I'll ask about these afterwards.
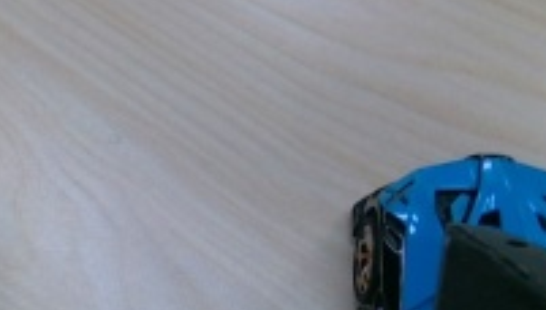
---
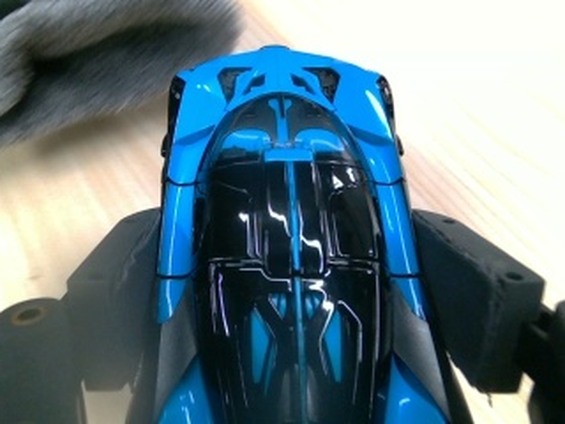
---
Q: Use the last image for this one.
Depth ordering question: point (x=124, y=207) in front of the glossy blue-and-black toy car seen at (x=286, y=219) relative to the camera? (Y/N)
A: N.
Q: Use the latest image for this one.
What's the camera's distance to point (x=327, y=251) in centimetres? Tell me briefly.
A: 7.3 centimetres or so.
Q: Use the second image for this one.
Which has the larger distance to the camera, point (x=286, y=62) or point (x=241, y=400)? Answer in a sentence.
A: I think point (x=286, y=62).
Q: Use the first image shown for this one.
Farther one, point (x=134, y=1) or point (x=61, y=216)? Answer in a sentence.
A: Point (x=134, y=1) lies farther out.
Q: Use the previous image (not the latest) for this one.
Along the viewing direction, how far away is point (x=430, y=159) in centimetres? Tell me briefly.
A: Depth: 18.3 centimetres.
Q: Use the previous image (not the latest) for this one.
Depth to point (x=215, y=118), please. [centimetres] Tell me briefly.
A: Somewhere near 18.5 centimetres.
